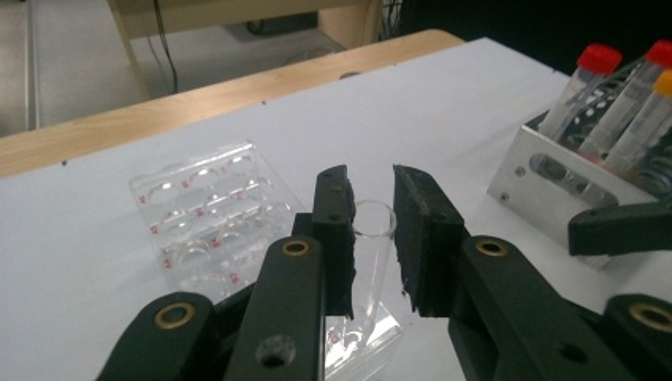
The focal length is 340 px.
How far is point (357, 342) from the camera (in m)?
0.14
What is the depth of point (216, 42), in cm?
207.8
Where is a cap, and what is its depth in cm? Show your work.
Position in the image: (601, 57)
Edges: (584, 51), (615, 66)
Size in the image = sqrt((615 - 584)^2 + (66 - 51)^2) = 34 px
Real size: about 2.1 cm
Depth = focal length * real size / size in the image = 340 * 2.1 / 34 = 21.0 cm
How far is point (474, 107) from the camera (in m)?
0.41
